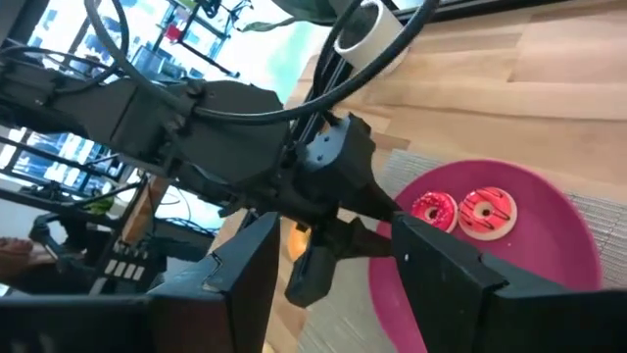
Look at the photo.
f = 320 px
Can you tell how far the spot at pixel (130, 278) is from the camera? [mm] 1505 millimeters.
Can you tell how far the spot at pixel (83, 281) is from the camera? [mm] 1427 millimeters.
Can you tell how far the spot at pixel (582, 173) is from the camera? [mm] 260 millimeters.
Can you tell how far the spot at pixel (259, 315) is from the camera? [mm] 79 millimeters.
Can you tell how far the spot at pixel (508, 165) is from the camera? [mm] 283 millimeters.
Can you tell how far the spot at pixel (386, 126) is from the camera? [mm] 456 millimeters.
